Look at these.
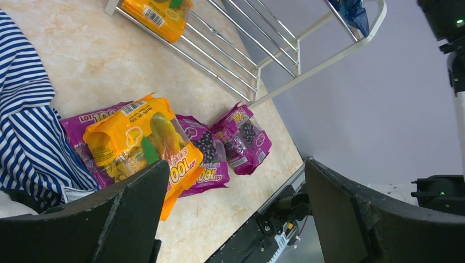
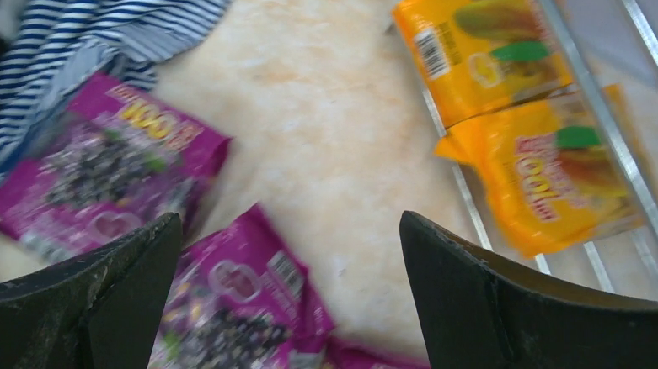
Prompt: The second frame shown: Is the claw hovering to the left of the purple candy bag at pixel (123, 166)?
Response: no

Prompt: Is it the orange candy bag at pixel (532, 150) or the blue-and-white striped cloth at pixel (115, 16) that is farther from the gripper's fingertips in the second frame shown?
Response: the blue-and-white striped cloth

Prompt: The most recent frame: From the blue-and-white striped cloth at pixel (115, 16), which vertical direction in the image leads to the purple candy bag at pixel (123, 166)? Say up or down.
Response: down

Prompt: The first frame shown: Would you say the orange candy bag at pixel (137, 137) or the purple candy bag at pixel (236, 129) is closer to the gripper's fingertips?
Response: the orange candy bag

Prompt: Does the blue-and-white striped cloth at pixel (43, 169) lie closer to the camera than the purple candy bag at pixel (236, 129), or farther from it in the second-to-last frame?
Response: closer

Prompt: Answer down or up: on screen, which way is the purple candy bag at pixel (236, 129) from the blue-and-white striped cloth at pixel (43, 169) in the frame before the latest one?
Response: up

